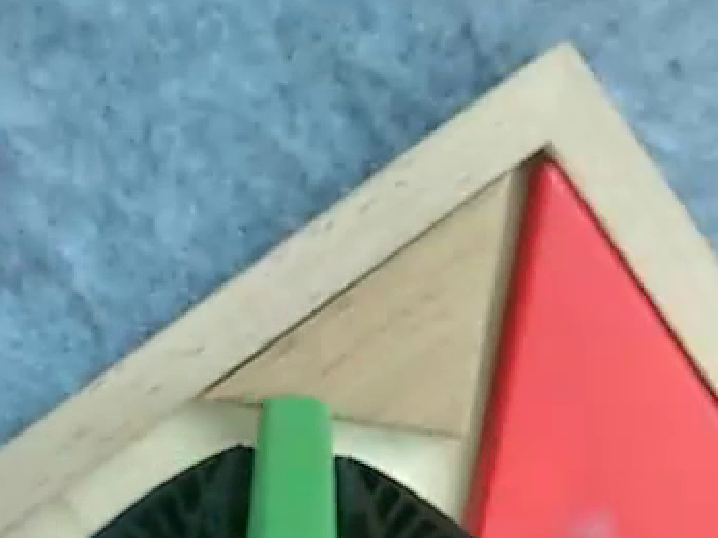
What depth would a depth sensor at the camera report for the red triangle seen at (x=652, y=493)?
approximately 12.0 cm
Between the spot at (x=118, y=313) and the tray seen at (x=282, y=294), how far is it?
approximately 2.4 cm
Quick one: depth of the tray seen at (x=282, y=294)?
approximately 11.9 cm
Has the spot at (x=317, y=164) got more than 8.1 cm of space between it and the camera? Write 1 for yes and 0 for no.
1
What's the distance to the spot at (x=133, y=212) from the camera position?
approximately 12.4 cm
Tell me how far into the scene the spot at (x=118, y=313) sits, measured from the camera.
approximately 12.5 cm
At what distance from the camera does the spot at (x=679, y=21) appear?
approximately 12.6 cm
